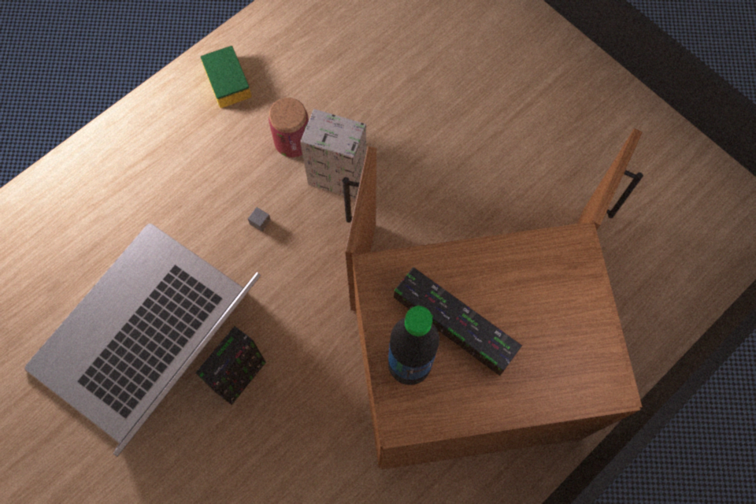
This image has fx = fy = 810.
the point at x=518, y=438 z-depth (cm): 121
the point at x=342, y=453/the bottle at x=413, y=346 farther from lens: point at x=342, y=453
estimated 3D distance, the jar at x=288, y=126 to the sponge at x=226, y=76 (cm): 21
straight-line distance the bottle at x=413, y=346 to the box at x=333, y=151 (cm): 53
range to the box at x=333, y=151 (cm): 138
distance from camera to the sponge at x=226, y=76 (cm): 158
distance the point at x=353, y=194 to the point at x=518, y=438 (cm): 56
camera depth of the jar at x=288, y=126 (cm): 146
